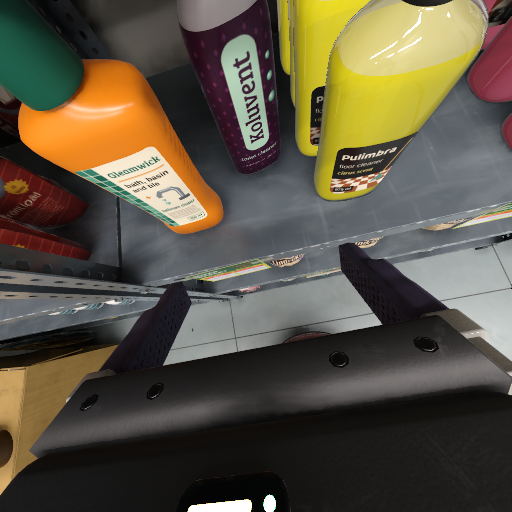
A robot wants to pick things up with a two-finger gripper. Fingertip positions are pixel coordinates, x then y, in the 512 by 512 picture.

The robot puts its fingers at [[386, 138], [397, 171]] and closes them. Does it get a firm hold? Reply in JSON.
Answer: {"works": true}

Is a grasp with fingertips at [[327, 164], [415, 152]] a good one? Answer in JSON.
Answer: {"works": true}

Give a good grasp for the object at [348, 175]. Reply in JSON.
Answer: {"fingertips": [[328, 167], [414, 149]]}

